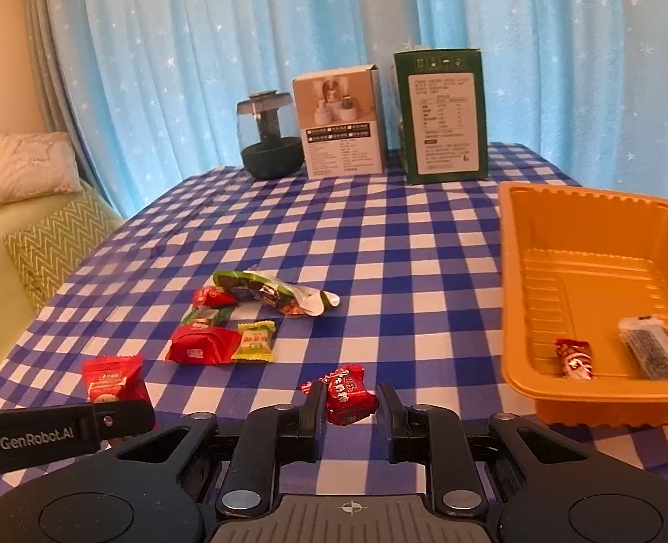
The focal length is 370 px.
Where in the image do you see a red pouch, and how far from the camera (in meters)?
(199, 348), 0.285 meters

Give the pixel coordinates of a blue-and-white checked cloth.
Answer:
(403, 265)

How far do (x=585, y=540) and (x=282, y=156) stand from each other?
69.6 centimetres

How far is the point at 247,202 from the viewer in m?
0.601

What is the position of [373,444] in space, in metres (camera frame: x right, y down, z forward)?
(0.023, 0.101, 0.205)

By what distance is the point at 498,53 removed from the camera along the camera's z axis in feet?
2.082

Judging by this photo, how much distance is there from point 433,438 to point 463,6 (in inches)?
33.77

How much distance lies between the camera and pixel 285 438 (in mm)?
86

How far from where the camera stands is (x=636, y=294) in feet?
0.868

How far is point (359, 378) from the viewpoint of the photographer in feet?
0.449

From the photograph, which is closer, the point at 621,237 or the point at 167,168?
the point at 621,237

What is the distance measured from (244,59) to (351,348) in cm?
89.9

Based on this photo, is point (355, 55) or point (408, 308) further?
point (355, 55)

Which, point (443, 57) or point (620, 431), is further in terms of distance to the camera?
point (443, 57)

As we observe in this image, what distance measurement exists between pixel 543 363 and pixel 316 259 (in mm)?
250

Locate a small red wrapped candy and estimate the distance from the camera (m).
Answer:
[350, 393], 0.131 m

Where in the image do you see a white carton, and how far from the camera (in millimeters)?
(340, 124), 593 millimeters

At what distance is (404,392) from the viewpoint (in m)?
0.235

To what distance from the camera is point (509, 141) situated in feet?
2.412

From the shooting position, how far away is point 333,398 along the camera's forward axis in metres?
0.131

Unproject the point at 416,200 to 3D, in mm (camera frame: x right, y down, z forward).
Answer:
(109, -95, 487)

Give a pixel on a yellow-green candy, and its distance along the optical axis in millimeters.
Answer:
(255, 341), 287 millimeters

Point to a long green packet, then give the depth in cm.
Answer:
[277,293], 31.8 cm
